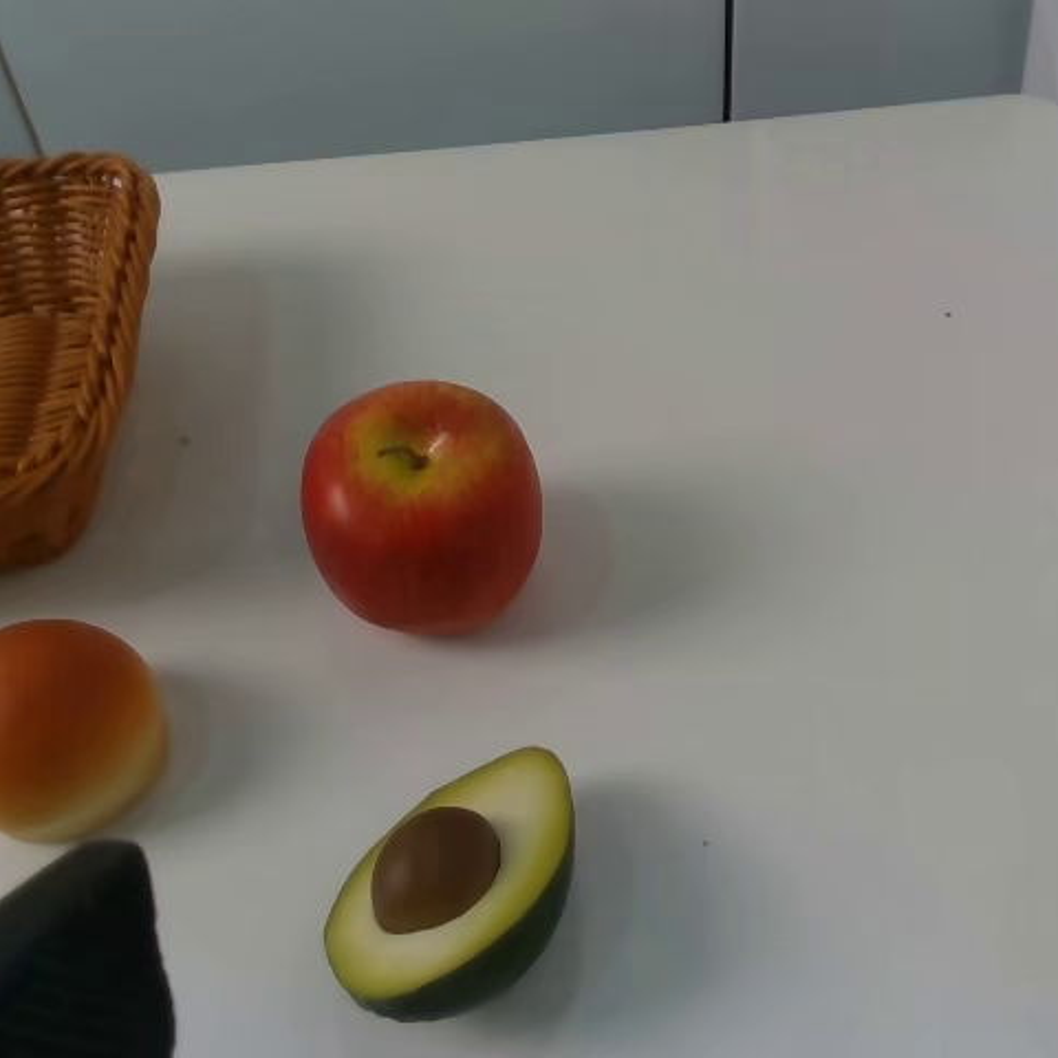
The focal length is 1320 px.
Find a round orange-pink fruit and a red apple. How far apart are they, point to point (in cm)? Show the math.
Round orange-pink fruit: pixel (40, 730), depth: about 38.7 cm
Red apple: pixel (419, 503), depth: about 41.5 cm
Offset in the image plane: about 12.4 cm
Depth offset = 41.5 - 38.7 = 2.8 cm
Total distance = sqrt(offset in the image plane^2 + depth offset^2) = sqrt(12.4^2 + 2.8^2) = 12.7 cm
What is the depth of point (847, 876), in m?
0.401
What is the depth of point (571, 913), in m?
0.395
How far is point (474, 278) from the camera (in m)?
0.594
